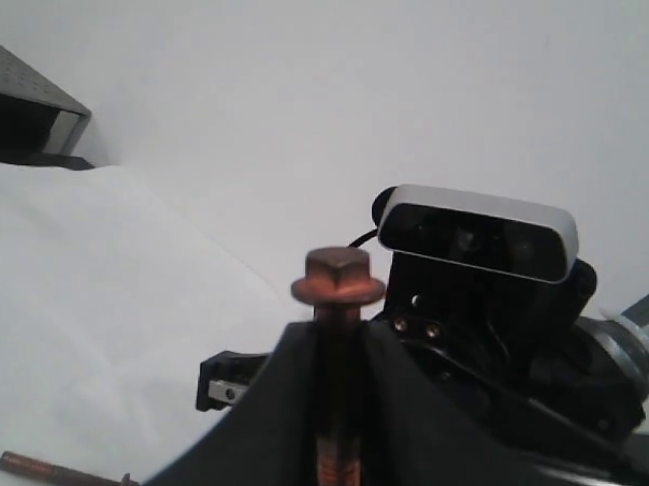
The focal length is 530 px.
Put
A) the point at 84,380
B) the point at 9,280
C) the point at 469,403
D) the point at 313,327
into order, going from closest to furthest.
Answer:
the point at 313,327, the point at 469,403, the point at 84,380, the point at 9,280

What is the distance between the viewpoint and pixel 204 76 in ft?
2.508

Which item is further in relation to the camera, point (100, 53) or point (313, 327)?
point (100, 53)

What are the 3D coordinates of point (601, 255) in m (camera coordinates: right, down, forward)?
(0.344, 0.016, 0.663)

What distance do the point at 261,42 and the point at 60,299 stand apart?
1.510ft

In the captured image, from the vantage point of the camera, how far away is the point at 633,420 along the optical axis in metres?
0.259

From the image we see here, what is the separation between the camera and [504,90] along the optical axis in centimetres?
67.3

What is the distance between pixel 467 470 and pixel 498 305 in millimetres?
168

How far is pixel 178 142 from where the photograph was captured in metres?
0.785

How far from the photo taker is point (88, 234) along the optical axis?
1.884ft

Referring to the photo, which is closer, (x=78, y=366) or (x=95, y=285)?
(x=78, y=366)

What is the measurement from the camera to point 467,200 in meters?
0.193

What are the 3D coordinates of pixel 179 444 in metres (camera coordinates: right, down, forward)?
(-0.100, 0.140, 0.380)

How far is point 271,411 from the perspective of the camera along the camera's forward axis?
81 millimetres

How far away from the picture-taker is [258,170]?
758 millimetres

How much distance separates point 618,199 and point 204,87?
57.5 centimetres

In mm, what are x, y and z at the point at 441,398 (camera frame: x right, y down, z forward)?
(18, 24, 85)

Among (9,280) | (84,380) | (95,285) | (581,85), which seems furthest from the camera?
(581,85)

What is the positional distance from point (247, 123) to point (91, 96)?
260 millimetres

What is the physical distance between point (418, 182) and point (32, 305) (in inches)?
18.61

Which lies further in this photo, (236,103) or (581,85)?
(236,103)

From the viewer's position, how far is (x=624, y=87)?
0.643 metres

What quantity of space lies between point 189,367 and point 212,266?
0.806ft
